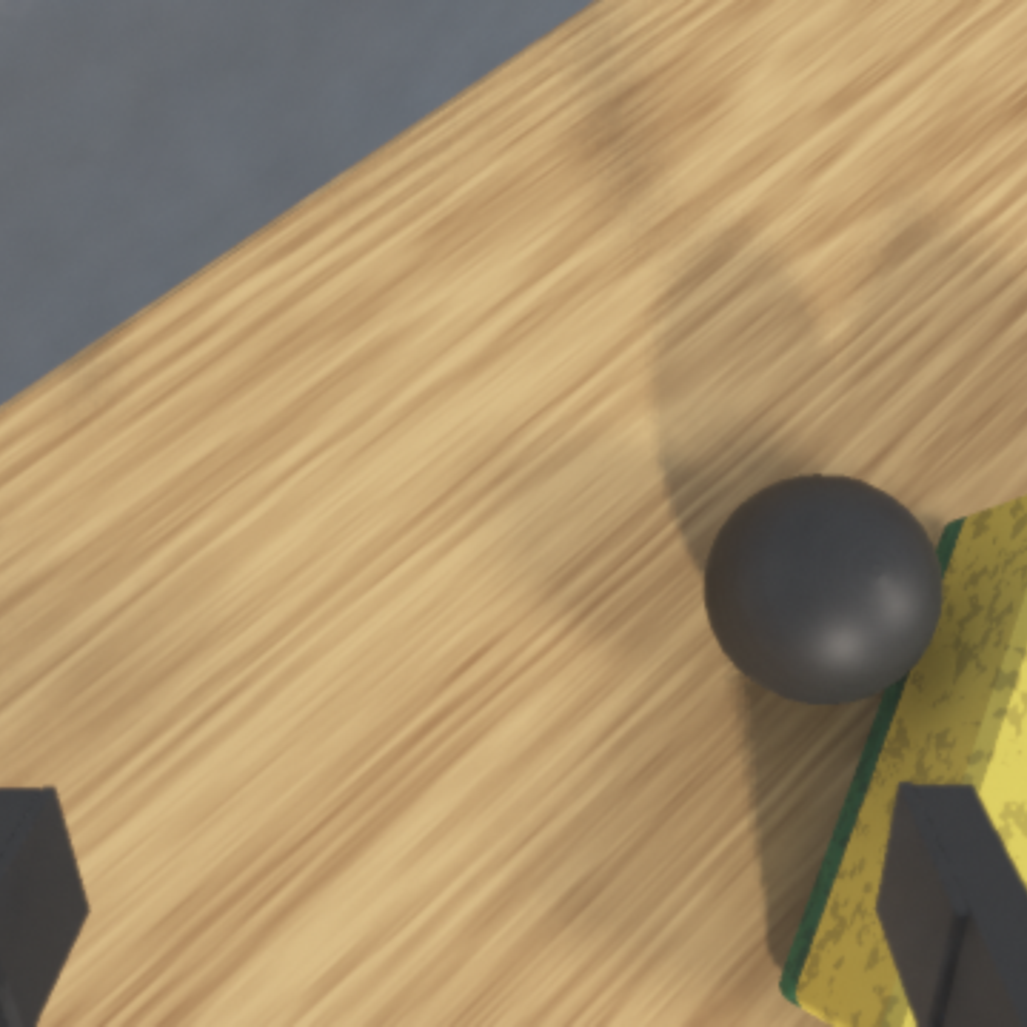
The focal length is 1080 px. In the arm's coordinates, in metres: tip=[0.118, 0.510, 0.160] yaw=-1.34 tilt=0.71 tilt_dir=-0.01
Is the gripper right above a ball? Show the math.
Ball: at (823, 589)
Going straight down, the gripper lands at: (425, 813)
Error right in the image: about 0.058 m
Error up in the image: about 0.036 m
Image right, in the arm's axes = (cos(yaw), sin(yaw)) = (cos(-1.34), sin(-1.34)) = (0.229, -0.973)
Image up, in the arm's axes = (-sin(yaw), cos(yaw)) = (0.973, 0.229)
Move = error right * image right + error up * image up = 0.058 * (0.229, -0.973) + 0.036 * (0.973, 0.229) = (0.048, -0.048) m
Target = tip + move = (0.118, 0.510) + (0.048, -0.048) = (0.166, 0.462) m
Distance to move = sqrt(0.048^2 + (-0.048)^2) = 0.068 m
Lined up (within 0.02 m)? 0.068 >= 0.02, so no
